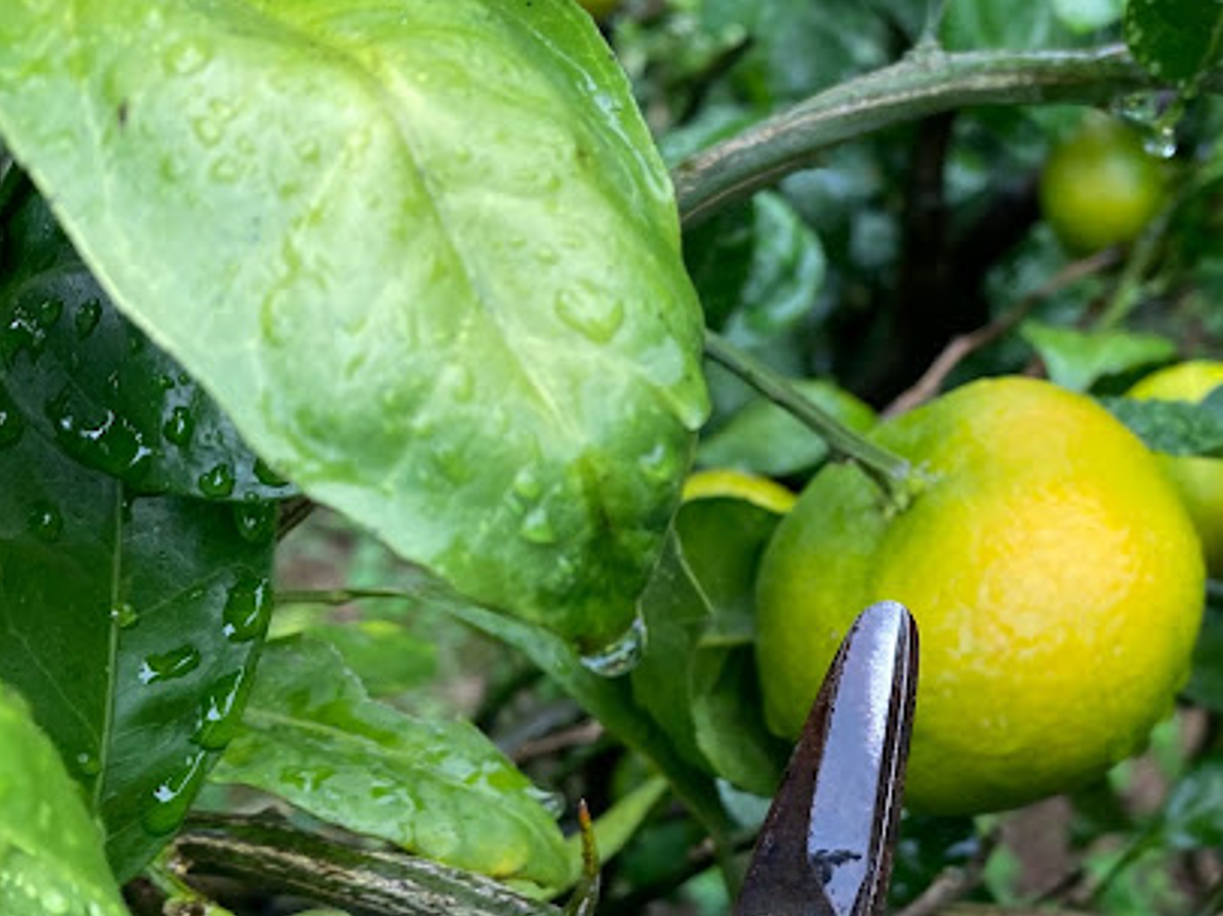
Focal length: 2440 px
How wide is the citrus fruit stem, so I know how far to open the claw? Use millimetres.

~3 millimeters

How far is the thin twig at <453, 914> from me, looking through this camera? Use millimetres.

~292 millimeters

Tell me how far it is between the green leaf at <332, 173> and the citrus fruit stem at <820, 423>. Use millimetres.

~116 millimeters

